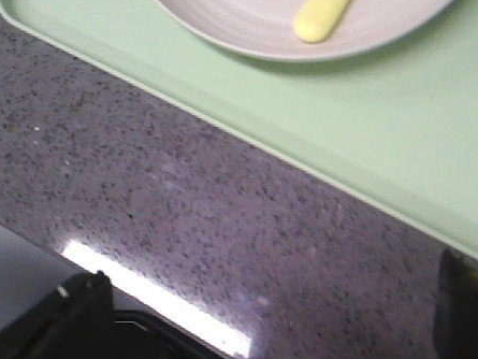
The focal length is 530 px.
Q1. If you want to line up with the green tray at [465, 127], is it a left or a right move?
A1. Easy: right.

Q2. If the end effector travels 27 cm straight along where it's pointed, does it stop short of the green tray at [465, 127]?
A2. nope

